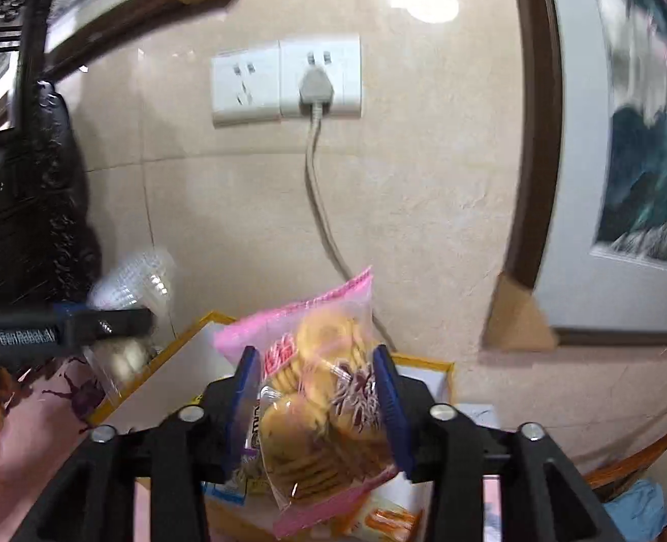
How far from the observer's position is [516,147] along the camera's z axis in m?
0.27

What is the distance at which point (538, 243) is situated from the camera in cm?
26.5

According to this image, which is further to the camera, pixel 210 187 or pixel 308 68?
pixel 210 187

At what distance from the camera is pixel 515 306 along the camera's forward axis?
290mm

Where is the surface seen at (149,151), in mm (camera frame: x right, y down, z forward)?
(-247, -164, 347)

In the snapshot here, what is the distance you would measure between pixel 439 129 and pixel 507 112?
0.08 meters

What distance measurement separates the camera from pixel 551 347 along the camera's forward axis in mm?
291

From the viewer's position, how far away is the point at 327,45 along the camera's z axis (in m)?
0.26

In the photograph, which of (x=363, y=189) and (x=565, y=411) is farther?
(x=565, y=411)

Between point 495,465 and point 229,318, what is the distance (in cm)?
37.2

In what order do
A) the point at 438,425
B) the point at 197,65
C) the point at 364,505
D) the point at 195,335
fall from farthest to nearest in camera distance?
the point at 195,335 → the point at 197,65 → the point at 364,505 → the point at 438,425

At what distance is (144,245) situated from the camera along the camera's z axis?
0.41 m

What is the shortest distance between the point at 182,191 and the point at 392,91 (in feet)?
0.93

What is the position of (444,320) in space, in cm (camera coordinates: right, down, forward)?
(13.7, 6.1, 36.7)

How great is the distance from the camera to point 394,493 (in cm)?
27.7

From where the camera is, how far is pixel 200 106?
313mm

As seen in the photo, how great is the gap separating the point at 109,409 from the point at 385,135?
0.40 metres
